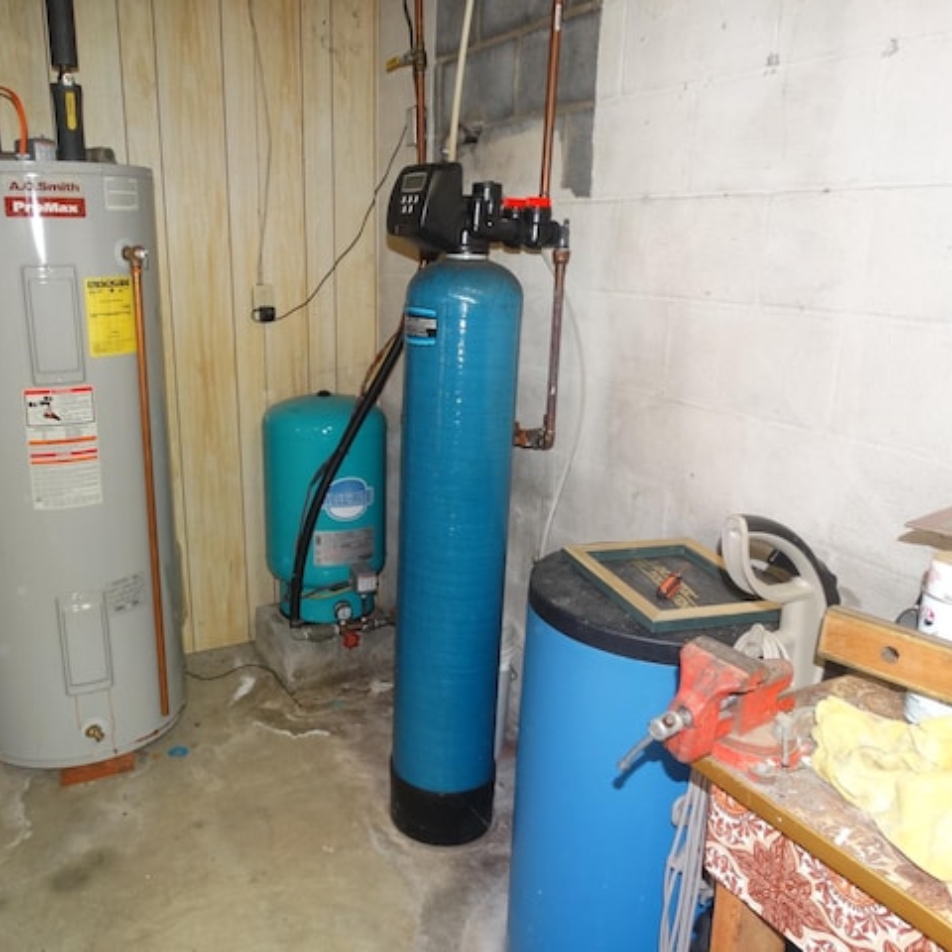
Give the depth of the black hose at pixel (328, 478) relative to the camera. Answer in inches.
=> 101.6in.
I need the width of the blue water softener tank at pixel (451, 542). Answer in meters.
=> It measures about 0.204m.
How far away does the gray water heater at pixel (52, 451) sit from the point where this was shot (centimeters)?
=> That's 214.1cm.
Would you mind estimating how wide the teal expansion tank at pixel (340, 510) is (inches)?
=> I'd say 11.7in.
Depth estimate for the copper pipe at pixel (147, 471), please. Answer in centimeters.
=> Its depth is about 227.6cm.
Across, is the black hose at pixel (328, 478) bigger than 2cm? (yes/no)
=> yes
